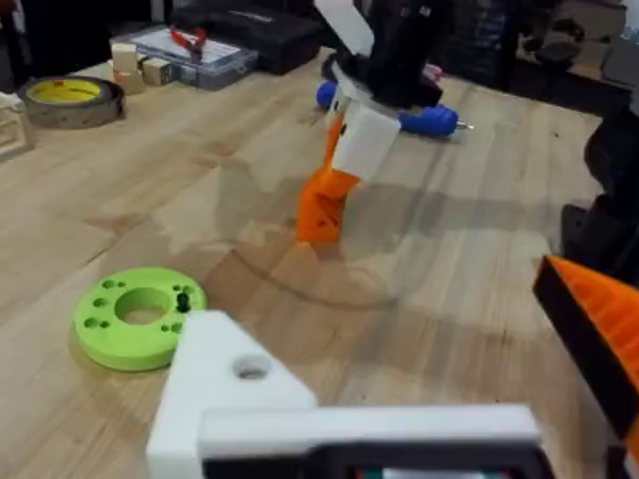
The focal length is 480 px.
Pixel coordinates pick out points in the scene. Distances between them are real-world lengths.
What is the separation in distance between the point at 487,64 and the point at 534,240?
121.5 centimetres

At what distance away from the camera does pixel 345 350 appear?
1.185ft

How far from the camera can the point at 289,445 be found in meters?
0.093

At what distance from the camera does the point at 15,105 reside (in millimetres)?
498

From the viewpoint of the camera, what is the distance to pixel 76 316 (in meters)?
0.329

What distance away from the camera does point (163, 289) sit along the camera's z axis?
35.8 cm

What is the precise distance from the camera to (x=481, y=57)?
61.11 inches

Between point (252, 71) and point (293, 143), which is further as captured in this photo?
point (252, 71)

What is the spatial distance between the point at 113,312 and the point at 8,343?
0.233 ft

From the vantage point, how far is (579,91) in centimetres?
145.1

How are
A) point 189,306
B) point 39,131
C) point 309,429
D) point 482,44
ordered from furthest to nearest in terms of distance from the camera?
1. point 482,44
2. point 39,131
3. point 189,306
4. point 309,429

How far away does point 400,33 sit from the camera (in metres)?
0.331

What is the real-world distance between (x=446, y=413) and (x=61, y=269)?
37.4 centimetres

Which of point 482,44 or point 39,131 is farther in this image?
point 482,44

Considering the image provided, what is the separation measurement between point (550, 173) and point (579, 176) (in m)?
0.044

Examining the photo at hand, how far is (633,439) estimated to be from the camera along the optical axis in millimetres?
113

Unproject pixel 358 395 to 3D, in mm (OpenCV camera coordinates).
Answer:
(27, 107, 330)

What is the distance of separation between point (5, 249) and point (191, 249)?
0.487 feet

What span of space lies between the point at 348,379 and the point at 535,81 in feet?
4.862

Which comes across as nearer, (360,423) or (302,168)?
(360,423)

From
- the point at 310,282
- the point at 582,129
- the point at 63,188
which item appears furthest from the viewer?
the point at 582,129

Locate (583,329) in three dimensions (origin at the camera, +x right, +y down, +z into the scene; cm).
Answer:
(7.6, 2.6, 14.0)

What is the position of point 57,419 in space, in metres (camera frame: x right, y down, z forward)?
(-0.157, 0.108, 0.289)
